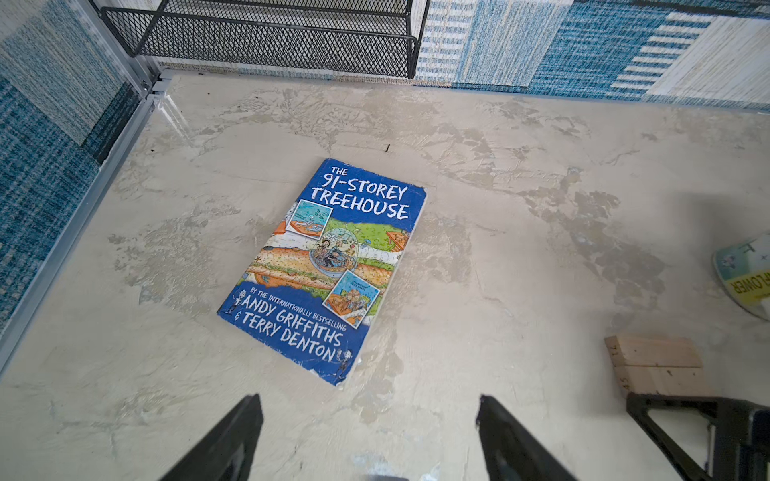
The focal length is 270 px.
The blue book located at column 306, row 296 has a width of 12.7 centimetres.
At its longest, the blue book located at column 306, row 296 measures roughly 19.5 centimetres.
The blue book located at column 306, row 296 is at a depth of 24.4 centimetres.
